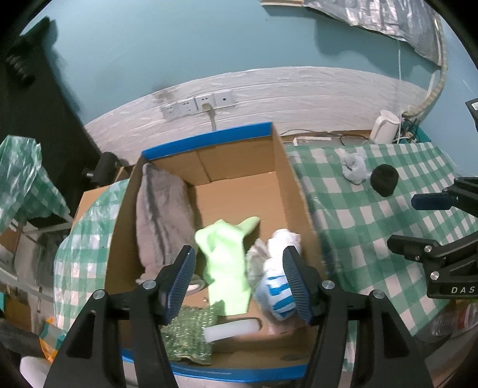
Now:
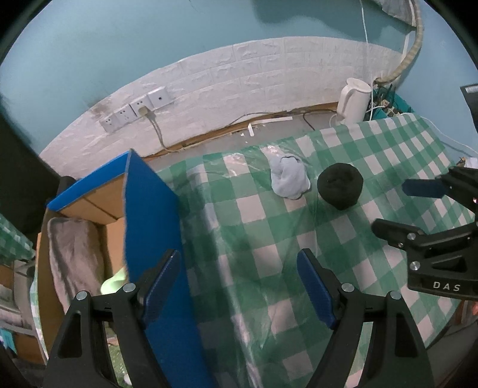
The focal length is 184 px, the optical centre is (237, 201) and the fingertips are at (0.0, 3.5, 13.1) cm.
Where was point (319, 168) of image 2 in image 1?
[370, 168]
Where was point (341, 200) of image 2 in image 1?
[386, 187]
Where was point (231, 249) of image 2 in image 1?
[324, 207]
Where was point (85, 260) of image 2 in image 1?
[180, 207]
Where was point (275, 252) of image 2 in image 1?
[349, 214]
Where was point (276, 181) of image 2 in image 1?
[346, 170]
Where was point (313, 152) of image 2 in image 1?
[366, 158]
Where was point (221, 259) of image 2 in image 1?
[319, 212]
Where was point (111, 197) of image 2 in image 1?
[226, 158]
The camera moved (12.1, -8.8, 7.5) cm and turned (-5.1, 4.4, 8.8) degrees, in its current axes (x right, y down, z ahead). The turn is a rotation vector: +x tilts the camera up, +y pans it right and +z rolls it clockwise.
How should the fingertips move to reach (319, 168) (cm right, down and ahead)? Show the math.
Match in image 1: (370, 168)
Lens distortion: too large to triangulate
Depth ~ 24.6 cm
Right of the camera ~ 11.9 cm
Down from the camera ~ -4.8 cm
From the fingertips = (right, down, depth) - fingertips = (11.9, -4.8, 24.6) - (0.0, 3.5, 13.1) = (11.9, -8.3, 11.5) cm
Between the fingers? no
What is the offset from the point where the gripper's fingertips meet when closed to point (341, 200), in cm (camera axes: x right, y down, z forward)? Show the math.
Match in image 1: (386, 187)
Lens distortion: too large to triangulate
Depth ~ 19.5 cm
Right of the camera ~ 12.5 cm
Down from the camera ~ -0.1 cm
From the fingertips = (right, down, depth) - fingertips = (12.5, -0.1, 19.5) - (0.0, 3.5, 13.1) = (12.5, -3.6, 6.4) cm
Between the fingers? no
